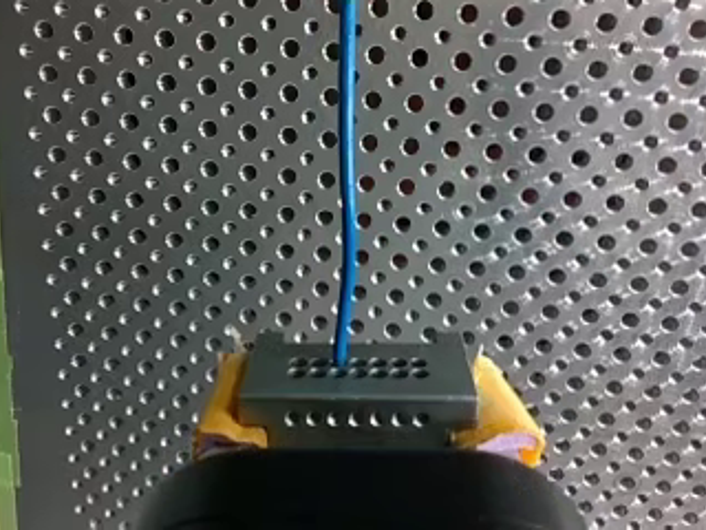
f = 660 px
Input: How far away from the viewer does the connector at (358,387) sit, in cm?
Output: Approx. 11 cm.
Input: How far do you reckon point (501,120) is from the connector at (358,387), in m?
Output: Approx. 0.23 m.
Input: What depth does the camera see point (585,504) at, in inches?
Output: Approx. 15 in.
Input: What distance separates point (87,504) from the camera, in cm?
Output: Approx. 43 cm.
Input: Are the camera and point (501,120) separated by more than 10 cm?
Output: Yes.
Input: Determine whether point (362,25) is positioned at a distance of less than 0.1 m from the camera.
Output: No.
